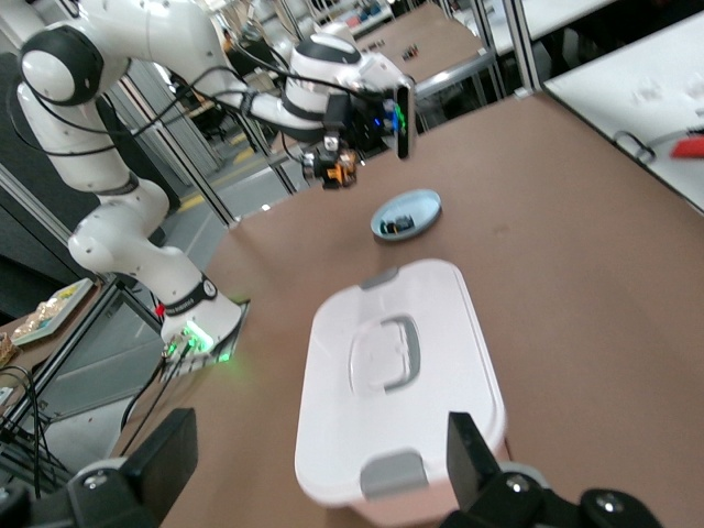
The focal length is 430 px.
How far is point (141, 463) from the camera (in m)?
0.115
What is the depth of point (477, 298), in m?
0.757
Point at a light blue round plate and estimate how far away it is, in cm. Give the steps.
Position in the image: (406, 216)
Endpoints: (373, 232), (440, 199)
Apparent span = √((440 − 373)² + (232 − 199)²) = 75 px
Physical span ≈ 18.5 cm
Distance = focal length × physical span / apparent span = 430 × 18.5 / 75 = 106.1 cm
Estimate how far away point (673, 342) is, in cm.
54.0
